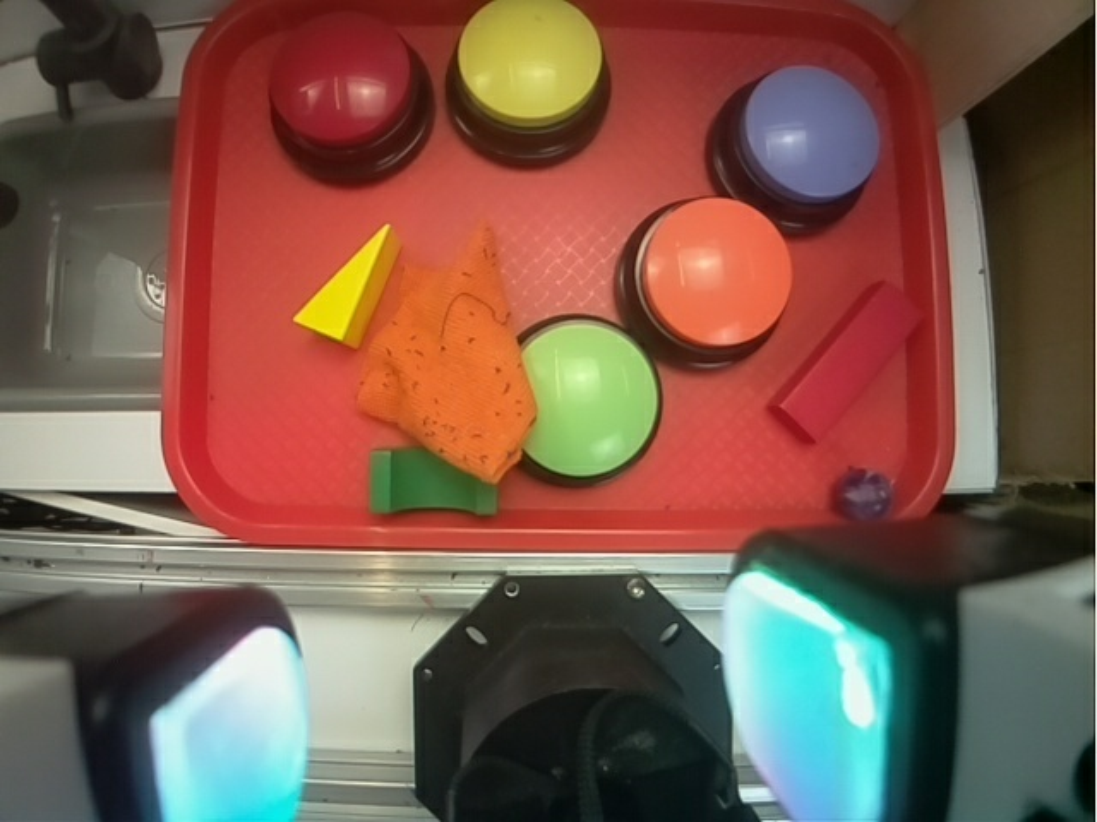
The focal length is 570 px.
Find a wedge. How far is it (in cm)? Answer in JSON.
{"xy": [348, 286], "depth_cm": 26.8}
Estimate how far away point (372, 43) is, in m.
0.264
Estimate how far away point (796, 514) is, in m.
0.295
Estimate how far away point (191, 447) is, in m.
0.282
